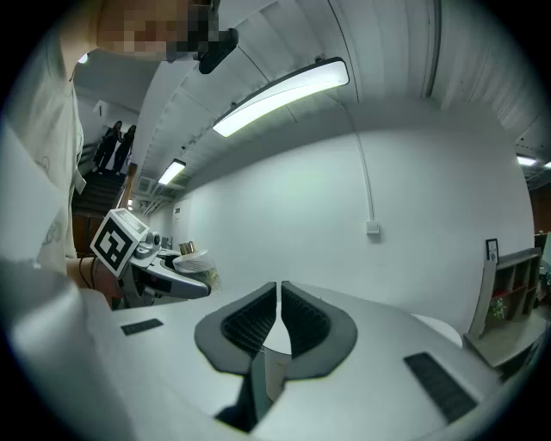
1. How do the spot at pixel column 277, row 148 and the spot at pixel column 248, row 143 compare, which is closer to the camera?
The spot at pixel column 277, row 148 is in front.
2. What's the z-distance of the spot at pixel column 169, row 180 from the camera?
Its depth is about 1.95 m.
3. Which of these is closer to the viewer: the spot at pixel column 292, row 204 or the spot at pixel column 360, row 177?
It looks like the spot at pixel column 360, row 177 is nearer.
4. Please tell me the depth of the spot at pixel column 234, row 258 as seen from the camera.
It's 1.43 m away.
5. What's the camera's distance to the spot at pixel column 170, row 121?
Around 1.07 m.
6. How far is the spot at pixel column 292, row 204 from the spot at pixel column 170, row 121?
About 1.74 m, straight-line.
